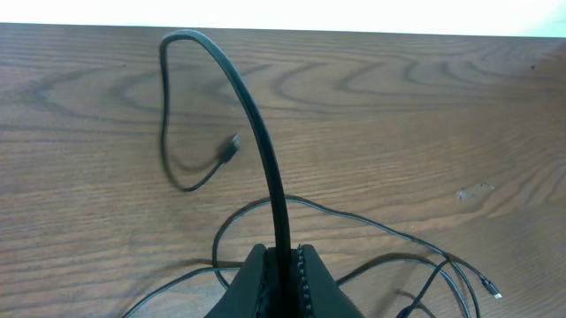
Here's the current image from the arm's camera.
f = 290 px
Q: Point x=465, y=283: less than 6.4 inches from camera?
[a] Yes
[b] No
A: b
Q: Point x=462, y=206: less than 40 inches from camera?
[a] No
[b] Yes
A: b
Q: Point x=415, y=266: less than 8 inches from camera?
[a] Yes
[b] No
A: b
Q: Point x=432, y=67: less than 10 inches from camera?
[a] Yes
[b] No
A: b
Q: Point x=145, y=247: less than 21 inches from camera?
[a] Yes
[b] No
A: a
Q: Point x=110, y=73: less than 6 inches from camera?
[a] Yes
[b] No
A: b
